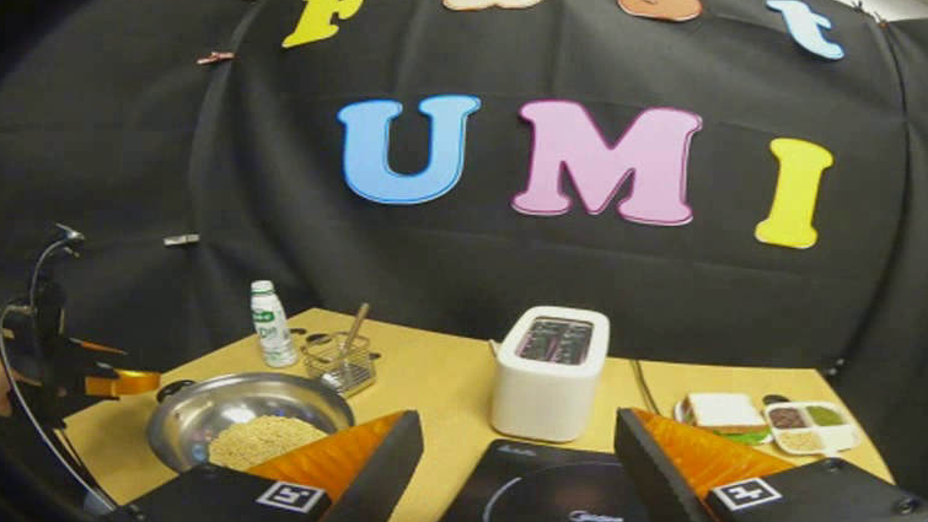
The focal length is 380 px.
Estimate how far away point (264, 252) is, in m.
0.834
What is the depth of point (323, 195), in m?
0.832
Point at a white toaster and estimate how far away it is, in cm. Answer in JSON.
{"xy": [551, 353], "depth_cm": 42.4}
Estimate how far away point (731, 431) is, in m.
0.388
